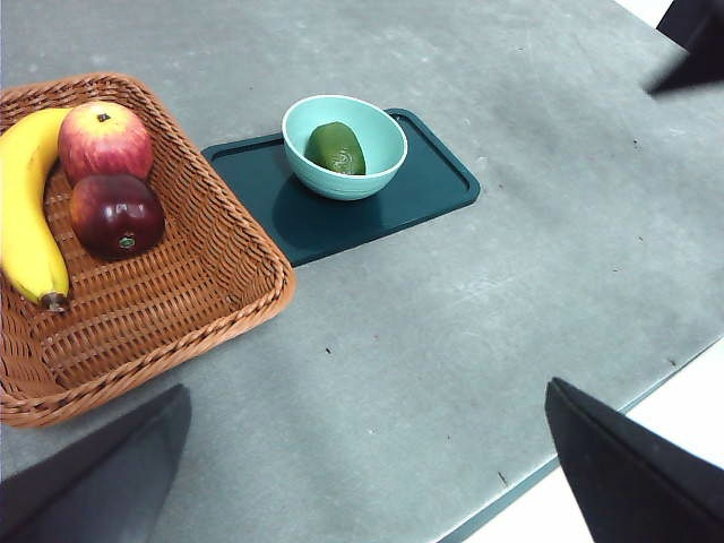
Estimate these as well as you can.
I want to touch the avocado. How should I move, in my own frame? In meters, please. Count right and up and forward as positive.
-0.032, 0.010, 0.389

Looking at this photo, what's the depth of the banana? In meters, please.
0.366

To center the red apple on the gripper's axis, what sideways and vertical motion is required? In meters, please. Use signs: + is right and up.
-0.201, 0.027

Please tell me the depth of the dark maroon fruit as seen from the camera. In meters, please.
0.366

what's the side-to-side gap from the fingers to the dark tray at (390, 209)
In meters, please. Use signs: + is right.
0.019

